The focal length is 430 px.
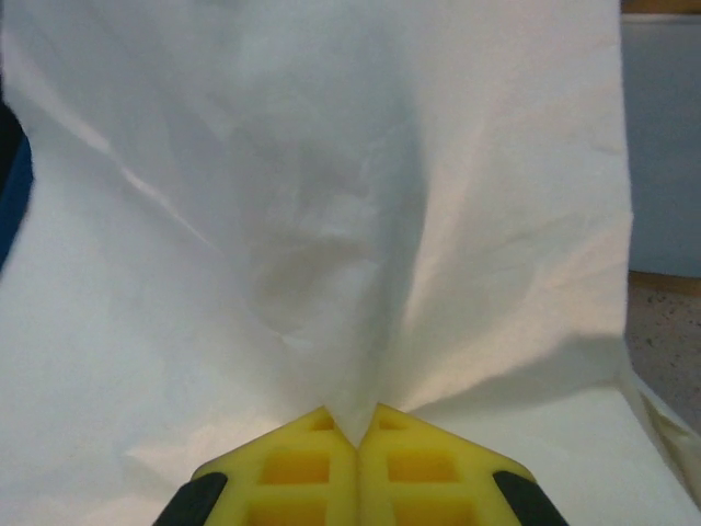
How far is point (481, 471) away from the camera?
0.063 meters

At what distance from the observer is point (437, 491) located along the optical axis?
0.194ft

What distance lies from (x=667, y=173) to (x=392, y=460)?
0.339m

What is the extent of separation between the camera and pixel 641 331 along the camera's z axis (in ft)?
1.046

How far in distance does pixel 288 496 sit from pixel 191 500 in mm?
13

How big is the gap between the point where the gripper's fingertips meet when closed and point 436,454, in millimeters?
26

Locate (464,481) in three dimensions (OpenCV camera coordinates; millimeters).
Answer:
(16, 31, 61)

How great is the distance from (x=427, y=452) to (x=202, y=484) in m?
0.036

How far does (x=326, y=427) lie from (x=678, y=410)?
33.2cm

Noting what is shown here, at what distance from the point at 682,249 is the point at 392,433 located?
0.975 ft

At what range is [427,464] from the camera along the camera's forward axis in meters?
0.072

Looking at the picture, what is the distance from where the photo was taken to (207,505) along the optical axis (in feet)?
0.184

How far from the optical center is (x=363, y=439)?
7.3cm

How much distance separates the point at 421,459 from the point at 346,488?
1.7 centimetres

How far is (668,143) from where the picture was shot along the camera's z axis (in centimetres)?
31.2

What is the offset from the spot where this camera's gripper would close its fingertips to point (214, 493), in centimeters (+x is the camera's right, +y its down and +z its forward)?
(-2.0, -0.3, -3.4)

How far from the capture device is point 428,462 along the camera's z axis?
0.072m

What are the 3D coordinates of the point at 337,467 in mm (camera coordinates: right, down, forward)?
(-2, 31, 65)

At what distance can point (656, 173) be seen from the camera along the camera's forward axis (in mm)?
309

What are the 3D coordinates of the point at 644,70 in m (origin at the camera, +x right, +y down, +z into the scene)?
(0.225, -0.151, 0.326)
